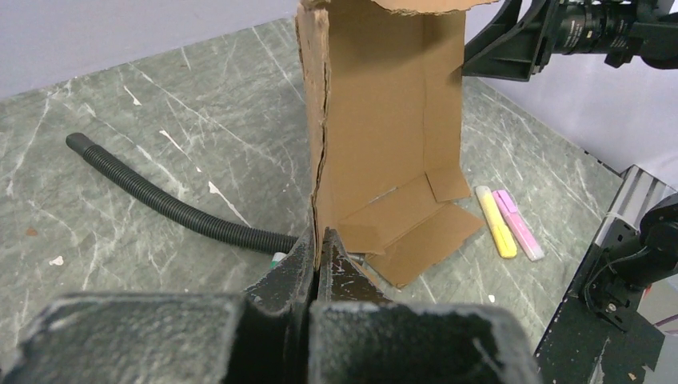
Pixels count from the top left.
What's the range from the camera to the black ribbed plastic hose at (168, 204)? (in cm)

Estimated at 39.9 cm.

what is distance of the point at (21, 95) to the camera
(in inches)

18.5 in, roughly.

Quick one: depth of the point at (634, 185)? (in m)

The camera is 0.643 m from the point at (634, 185).

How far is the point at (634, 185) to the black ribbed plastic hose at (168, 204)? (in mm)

Roughly 794 mm.

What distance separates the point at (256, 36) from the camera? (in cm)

Close to 66.3 cm.

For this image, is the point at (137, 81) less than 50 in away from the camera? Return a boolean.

True

